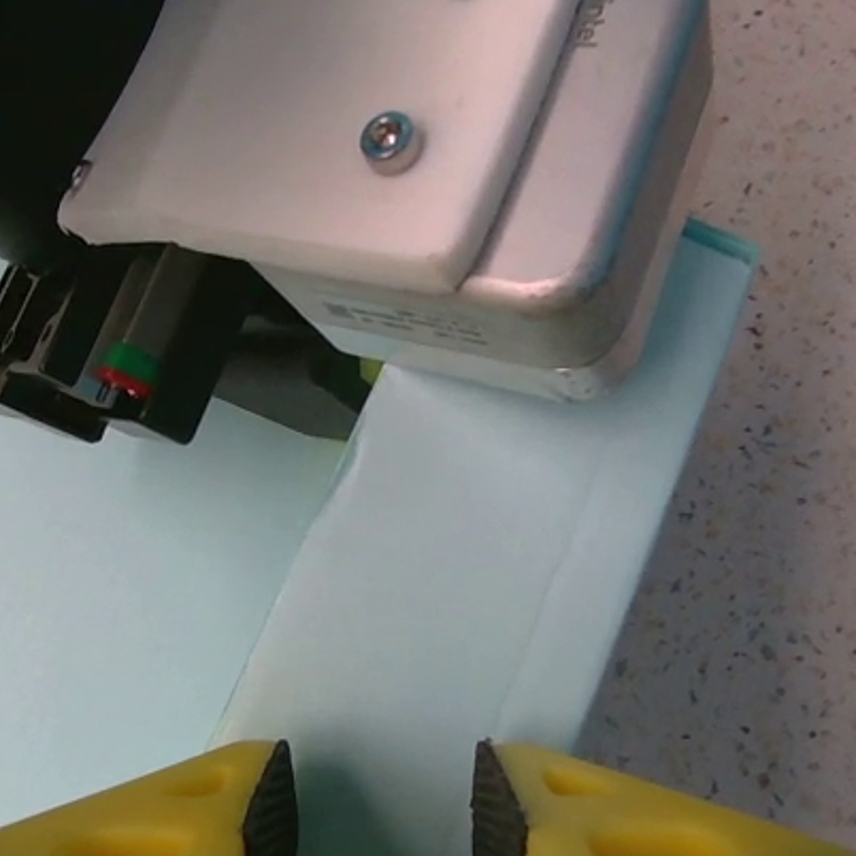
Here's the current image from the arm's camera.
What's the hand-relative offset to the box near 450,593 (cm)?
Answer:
Right 0.8 cm / up 1.6 cm / forward 1.4 cm.
